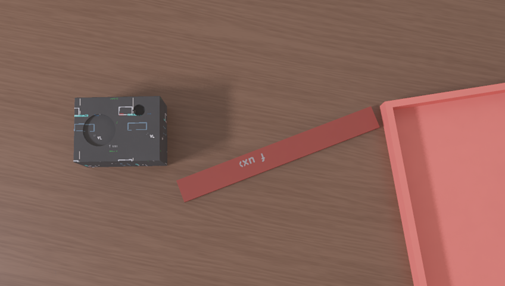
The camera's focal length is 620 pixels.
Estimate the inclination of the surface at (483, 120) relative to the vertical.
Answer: roughly 90°
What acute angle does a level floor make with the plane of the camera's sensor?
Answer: roughly 8°
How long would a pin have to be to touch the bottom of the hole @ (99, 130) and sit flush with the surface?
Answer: roughly 0.003 meters
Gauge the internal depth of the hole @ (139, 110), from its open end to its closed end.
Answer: roughly 0.007 meters
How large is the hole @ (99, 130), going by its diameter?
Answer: roughly 0.032 meters
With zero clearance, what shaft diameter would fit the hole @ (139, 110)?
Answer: roughly 0.011 meters
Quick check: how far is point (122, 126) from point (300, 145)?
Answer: roughly 0.182 meters
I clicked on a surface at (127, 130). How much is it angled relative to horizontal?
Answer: roughly 0°
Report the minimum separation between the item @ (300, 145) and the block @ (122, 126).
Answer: roughly 0.019 meters
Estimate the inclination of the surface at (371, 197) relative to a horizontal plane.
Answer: roughly 0°
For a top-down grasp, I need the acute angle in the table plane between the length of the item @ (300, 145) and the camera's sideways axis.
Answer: roughly 21°
